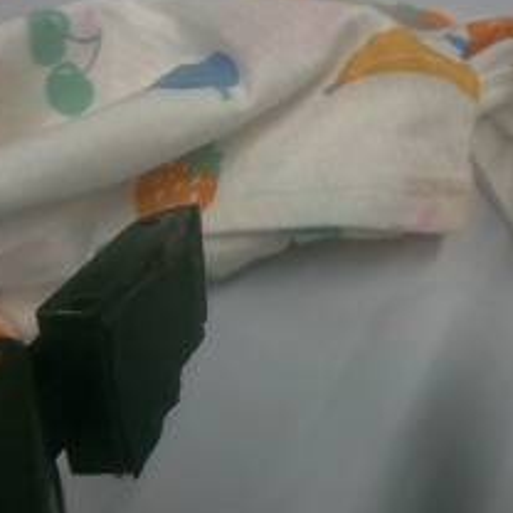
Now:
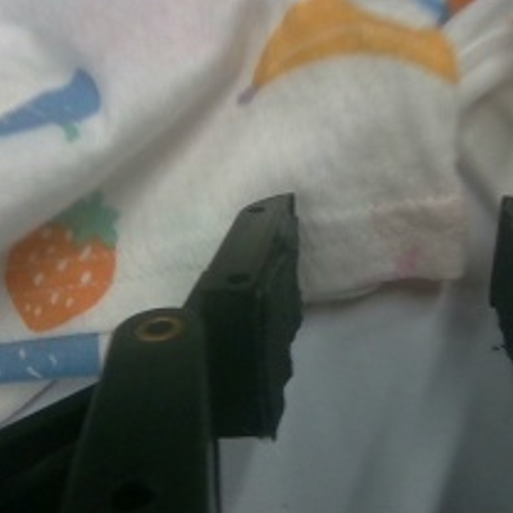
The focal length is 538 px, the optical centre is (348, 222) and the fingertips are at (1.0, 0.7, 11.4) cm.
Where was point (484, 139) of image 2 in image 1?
[485, 142]
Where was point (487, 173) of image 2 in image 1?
[482, 165]
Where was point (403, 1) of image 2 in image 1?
[437, 40]
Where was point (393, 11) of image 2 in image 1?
[438, 46]
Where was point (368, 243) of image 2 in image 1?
[402, 198]
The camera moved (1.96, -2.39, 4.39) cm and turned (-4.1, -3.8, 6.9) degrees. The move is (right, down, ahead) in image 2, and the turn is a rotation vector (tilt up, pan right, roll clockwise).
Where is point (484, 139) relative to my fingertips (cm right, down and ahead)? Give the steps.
In image 1: (485, 142)
Lens distortion: small
Corrected for the turn = (485, 142) rotated by (4.1, 3.8, -6.9) degrees = (513, 82)
Disparity in y = 82 - 139 = -57 px
Pixels from centre = 82 - 222 = -140 px
Depth = (focal length × move down - pixels from centre × move ahead) / disparity = (538 × (-2.39) - (-140) × 4.39) / (-57) = (-1285.82 - (-614.6)) / (-57) = -671.22 / (-57) = 11.8 cm
Right of the camera = (x - centre x) × depth / focal length = (484 - 348) × 11.8 / 538 = 3.0 cm
Down from the camera = (y - centre y) × depth / focal length = (139 - 222) × 11.8 / 538 = -1.8 cm
Offset = (right, down, depth) - fingertips = (3.0, -1.8, 11.8) - (1.0, 0.7, 11.4) = (2.0, -2.5, 0.4) cm
Between the fingers? no
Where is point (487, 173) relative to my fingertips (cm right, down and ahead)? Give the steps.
In image 1: (482, 165)
Lens distortion: small
Corrected for the turn = (482, 165) rotated by (4.1, 3.8, -6.9) degrees = (512, 106)
Disparity in y = 106 - 173 = -67 px
Pixels from centre = 106 - 222 = -116 px
Depth = (focal length × move down - pixels from centre × move ahead) / disparity = (538 × (-2.39) - (-116) × 4.39) / (-67) = (-1285.82 - (-509.24)) / (-67) = -776.58 / (-67) = 11.6 cm
Right of the camera = (x - centre x) × depth / focal length = (487 - 348) × 11.6 / 538 = 3.0 cm
Down from the camera = (y - centre y) × depth / focal length = (173 - 222) × 11.6 / 538 = -1.1 cm
Offset = (right, down, depth) - fingertips = (3.0, -1.1, 11.6) - (1.0, 0.7, 11.4) = (2.0, -1.8, 0.2) cm
Between the fingers? maybe
